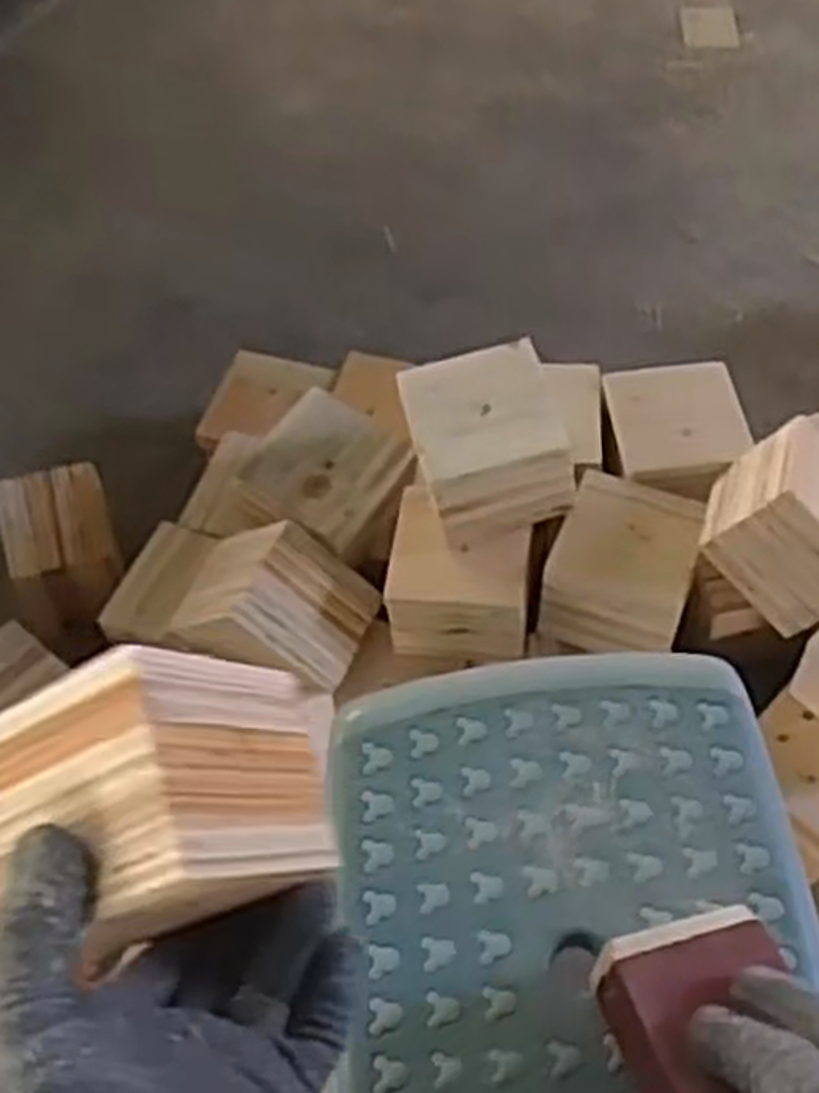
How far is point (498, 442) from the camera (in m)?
0.790
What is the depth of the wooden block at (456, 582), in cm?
85.6
